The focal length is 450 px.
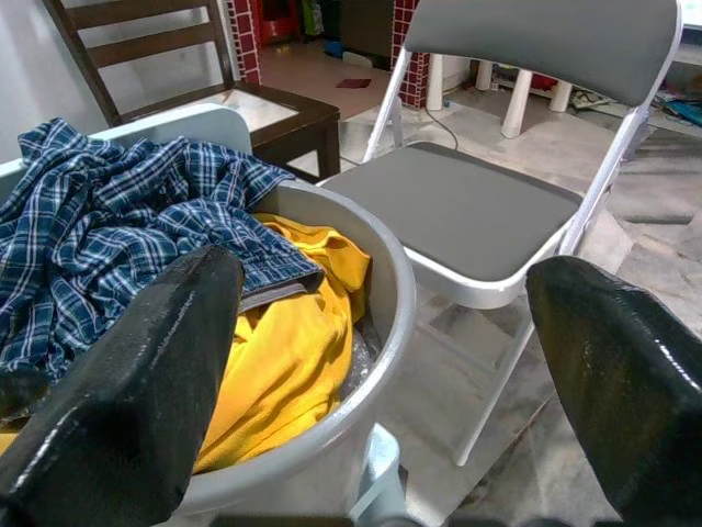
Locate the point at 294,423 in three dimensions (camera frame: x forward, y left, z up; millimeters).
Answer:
(271, 35, -100)

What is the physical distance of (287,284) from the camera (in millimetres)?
357

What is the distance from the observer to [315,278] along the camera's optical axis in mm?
379

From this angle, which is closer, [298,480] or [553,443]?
[298,480]

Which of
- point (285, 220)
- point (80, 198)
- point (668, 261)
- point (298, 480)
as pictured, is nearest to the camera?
point (298, 480)

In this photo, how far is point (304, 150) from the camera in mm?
990

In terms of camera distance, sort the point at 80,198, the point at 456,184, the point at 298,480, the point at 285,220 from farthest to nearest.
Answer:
the point at 456,184, the point at 285,220, the point at 80,198, the point at 298,480

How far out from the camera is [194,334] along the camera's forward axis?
0.075 meters

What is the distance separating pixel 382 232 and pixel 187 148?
0.211 meters

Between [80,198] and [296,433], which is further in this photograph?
[80,198]

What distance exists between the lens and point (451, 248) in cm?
65.0

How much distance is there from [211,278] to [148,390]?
0.026m

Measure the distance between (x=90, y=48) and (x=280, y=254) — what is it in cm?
130.0

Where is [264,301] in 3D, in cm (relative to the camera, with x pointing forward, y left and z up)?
(33.3, 6.5, -3.1)

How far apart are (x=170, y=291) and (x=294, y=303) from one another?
0.891ft

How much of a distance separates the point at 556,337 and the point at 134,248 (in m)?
0.313

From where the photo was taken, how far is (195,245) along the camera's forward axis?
1.171ft

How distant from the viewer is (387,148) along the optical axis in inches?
37.25

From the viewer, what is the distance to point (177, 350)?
0.068m

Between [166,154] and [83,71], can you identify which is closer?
[166,154]

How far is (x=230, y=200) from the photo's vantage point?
43.0cm

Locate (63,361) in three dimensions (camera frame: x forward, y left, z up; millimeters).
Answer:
(287, 187, -66)

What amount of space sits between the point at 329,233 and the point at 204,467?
0.238 metres
